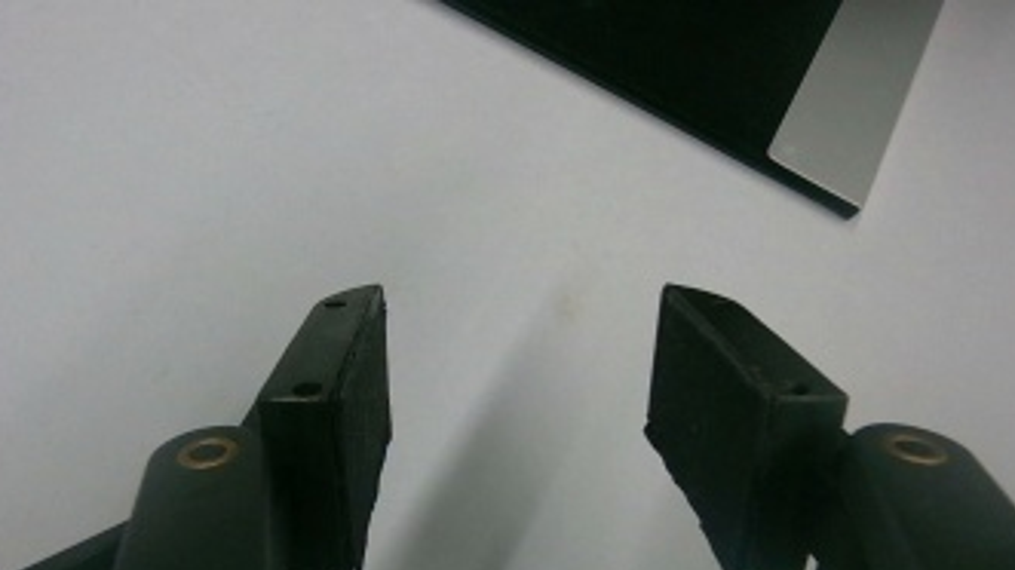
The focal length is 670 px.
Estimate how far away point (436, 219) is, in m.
0.163
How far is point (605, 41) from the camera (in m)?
0.188
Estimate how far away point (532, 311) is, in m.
0.157
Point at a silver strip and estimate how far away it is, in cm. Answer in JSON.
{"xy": [841, 121], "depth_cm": 19.3}
